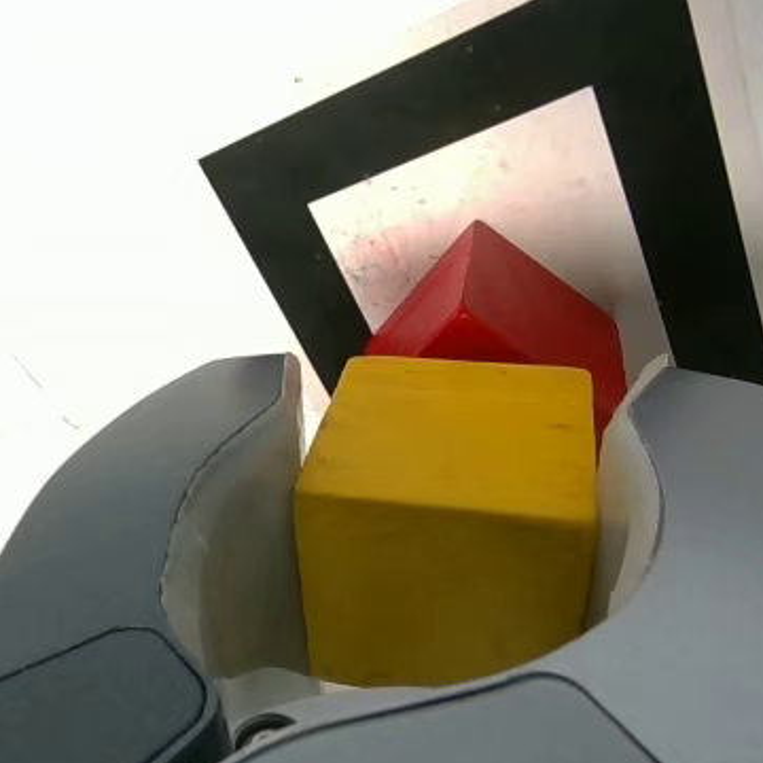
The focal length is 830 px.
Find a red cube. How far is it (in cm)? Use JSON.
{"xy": [484, 306], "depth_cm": 15.0}
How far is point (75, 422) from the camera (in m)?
0.237
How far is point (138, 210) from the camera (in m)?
0.191
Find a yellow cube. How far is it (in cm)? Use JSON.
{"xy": [446, 482], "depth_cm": 10.6}
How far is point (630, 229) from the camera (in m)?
0.167
